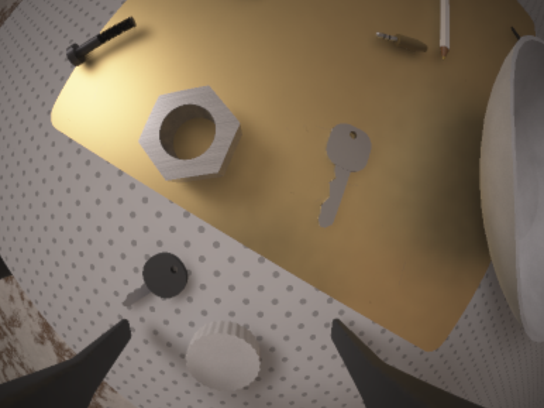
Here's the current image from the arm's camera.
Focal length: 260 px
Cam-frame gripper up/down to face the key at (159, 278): Up
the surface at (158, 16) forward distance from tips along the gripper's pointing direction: 1 centimeter
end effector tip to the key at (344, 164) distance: 10 centimeters
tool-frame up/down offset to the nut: Up 10 centimeters
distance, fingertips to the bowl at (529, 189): 24 centimeters
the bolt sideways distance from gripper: Left 9 centimeters
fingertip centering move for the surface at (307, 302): Right 4 centimeters, up 1 centimeter
